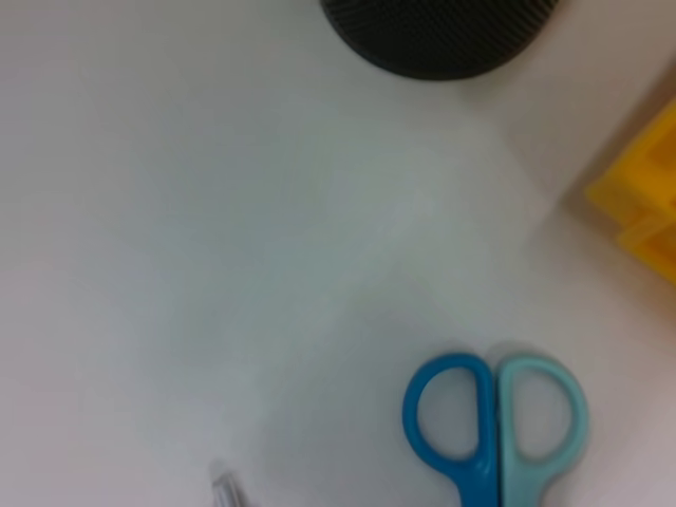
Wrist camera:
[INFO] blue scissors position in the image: 493,419
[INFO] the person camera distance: Not in this picture.
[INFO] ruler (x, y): Ruler not visible.
